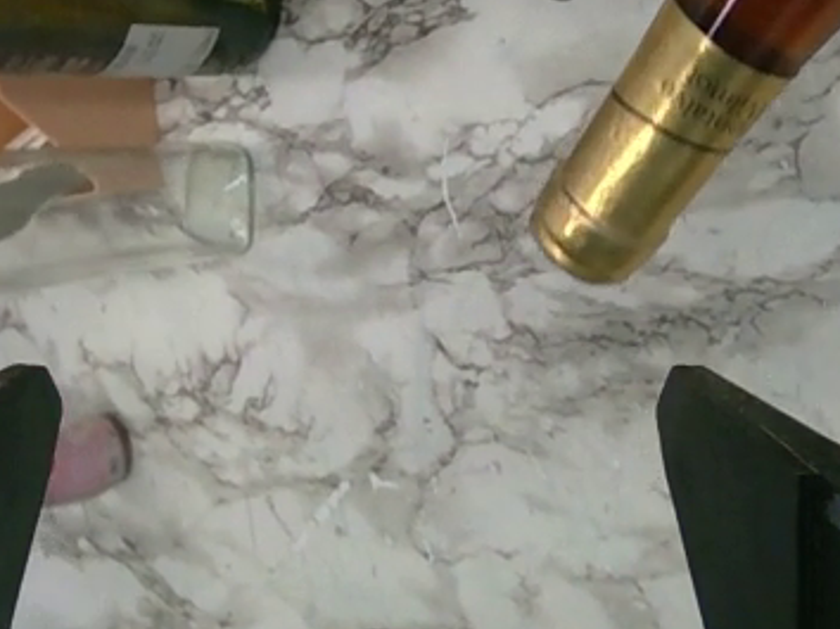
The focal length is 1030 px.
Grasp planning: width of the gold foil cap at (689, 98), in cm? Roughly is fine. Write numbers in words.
Three centimetres
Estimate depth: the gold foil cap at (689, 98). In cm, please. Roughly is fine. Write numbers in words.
Twenty centimetres
